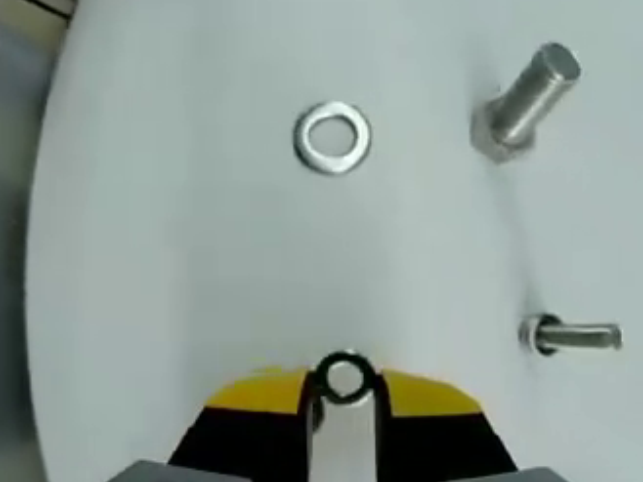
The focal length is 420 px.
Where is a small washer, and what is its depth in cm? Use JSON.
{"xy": [319, 160], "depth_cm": 18.4}
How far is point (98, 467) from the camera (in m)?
0.144
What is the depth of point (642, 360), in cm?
15.2
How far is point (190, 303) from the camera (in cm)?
16.8
